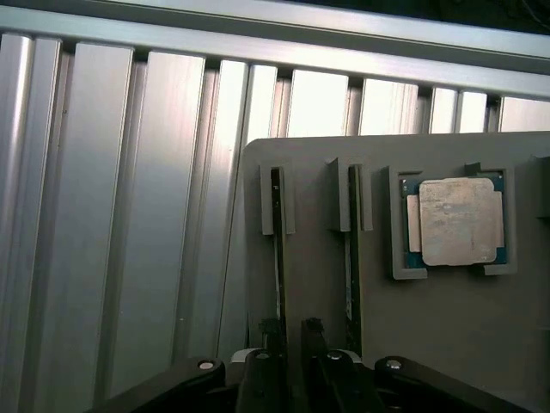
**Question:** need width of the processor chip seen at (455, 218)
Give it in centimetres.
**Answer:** roughly 4.2 centimetres

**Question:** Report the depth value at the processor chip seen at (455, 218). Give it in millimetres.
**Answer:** roughly 167 millimetres

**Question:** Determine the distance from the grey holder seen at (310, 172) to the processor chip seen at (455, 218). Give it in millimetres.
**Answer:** roughly 76 millimetres

